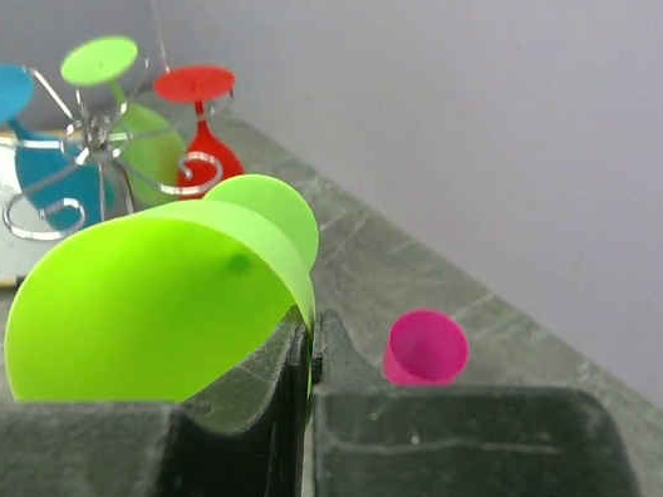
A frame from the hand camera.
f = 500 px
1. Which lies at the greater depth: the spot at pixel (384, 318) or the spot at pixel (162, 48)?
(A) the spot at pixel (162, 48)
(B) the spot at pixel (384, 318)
A
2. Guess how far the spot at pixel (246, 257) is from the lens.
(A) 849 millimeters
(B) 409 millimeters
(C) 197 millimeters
C
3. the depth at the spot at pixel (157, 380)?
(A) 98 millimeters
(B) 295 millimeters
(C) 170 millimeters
C
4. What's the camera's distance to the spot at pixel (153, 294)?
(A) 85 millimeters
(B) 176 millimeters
B
